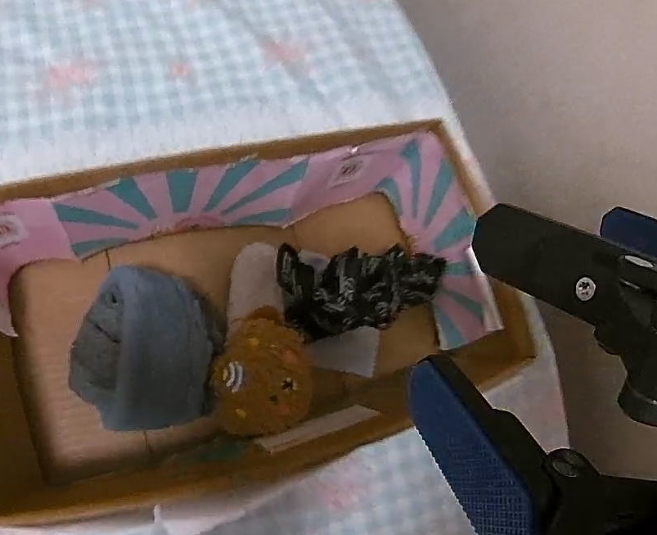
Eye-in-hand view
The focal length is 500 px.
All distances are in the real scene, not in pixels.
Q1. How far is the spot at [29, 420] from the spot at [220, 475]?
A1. My estimate is 13.7 cm.

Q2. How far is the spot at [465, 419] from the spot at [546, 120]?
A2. My estimate is 54.2 cm.

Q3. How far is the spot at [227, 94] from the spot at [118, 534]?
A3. My estimate is 33.9 cm.

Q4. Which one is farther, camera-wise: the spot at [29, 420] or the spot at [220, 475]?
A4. The spot at [29, 420], I'd say.

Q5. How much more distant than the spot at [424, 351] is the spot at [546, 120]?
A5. The spot at [546, 120] is 17.2 cm farther back.

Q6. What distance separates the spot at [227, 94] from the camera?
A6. Close to 38.8 cm.

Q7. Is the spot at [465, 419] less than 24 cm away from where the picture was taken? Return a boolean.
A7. true

